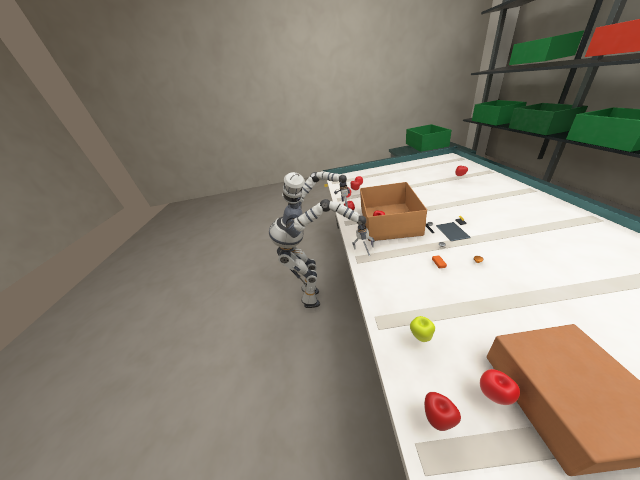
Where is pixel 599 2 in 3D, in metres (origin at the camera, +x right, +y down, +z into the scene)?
(3.187, -2.708, 2.576)

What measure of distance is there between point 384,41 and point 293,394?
5719 millimetres

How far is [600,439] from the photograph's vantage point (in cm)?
60.7

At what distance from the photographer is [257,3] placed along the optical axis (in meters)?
3.874

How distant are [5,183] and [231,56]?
445.9cm

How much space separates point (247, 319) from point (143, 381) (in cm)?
95.6

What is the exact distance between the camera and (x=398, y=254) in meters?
1.577

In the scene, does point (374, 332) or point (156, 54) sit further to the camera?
point (156, 54)

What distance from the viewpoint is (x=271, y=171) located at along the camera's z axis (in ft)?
17.983

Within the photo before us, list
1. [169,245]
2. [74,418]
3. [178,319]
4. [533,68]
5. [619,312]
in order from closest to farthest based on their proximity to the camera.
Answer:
[619,312], [74,418], [178,319], [533,68], [169,245]

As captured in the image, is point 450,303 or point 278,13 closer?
point 450,303

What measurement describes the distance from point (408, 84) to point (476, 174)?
11.159ft

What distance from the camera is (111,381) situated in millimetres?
2005

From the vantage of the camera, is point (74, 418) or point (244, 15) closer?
point (74, 418)

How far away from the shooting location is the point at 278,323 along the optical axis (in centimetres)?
221.5

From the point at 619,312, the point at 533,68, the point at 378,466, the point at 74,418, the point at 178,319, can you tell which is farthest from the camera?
the point at 533,68

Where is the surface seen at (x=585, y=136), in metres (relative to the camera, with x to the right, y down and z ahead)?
(2.763, -1.077, 2.350)

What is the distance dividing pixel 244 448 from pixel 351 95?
18.265ft

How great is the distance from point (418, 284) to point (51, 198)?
6739 millimetres

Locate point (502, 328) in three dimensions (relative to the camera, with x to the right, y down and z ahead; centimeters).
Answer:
(84.6, 41.0, 104.7)

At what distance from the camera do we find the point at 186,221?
15.187 feet

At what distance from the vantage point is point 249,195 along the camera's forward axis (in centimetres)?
525.7

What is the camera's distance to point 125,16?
3853 millimetres
